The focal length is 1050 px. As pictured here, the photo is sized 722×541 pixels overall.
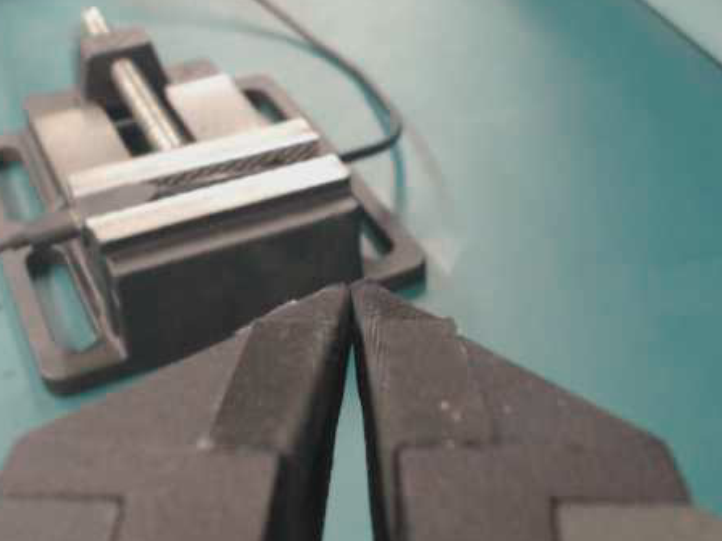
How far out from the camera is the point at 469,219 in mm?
473

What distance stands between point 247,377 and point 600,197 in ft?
1.306

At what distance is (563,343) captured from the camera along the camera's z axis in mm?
404

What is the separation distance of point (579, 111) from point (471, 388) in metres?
0.468

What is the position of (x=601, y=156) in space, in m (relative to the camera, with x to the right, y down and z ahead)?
(0.117, -0.055, 0.512)

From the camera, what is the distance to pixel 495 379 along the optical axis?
106 millimetres

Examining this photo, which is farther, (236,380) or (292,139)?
(292,139)

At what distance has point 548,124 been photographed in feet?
1.770

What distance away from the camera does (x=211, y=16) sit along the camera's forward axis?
670 mm

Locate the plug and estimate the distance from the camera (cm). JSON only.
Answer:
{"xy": [66, 231], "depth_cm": 37.8}

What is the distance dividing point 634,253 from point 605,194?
0.047m

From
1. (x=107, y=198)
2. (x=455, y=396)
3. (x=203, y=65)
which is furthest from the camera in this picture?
(x=203, y=65)

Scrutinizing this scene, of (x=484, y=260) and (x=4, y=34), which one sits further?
(x=4, y=34)

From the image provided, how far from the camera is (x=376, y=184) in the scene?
496mm

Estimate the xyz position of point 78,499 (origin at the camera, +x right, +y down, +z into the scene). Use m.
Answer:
(-0.022, 0.017, 0.079)

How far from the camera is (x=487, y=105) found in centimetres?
55.8

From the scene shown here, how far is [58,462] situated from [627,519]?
0.148 ft

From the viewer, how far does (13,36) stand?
65.5 centimetres
